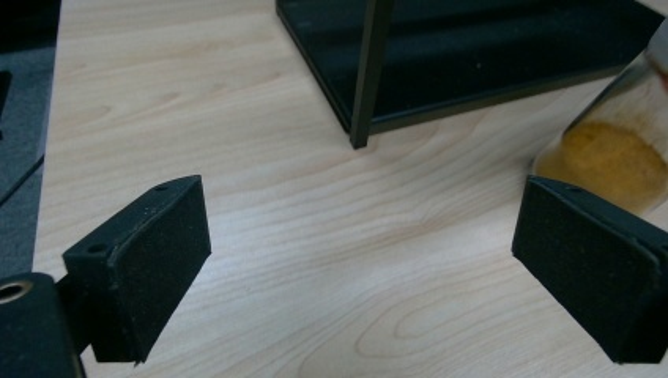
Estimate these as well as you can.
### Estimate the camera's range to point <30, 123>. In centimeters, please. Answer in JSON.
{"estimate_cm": 107.7}

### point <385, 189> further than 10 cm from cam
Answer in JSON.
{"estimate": true}

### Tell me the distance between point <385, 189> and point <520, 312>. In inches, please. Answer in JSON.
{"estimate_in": 4.1}

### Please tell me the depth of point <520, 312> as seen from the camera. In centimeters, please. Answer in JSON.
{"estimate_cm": 18.2}

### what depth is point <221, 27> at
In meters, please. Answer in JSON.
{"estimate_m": 0.331}

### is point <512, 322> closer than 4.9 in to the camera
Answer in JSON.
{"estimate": false}

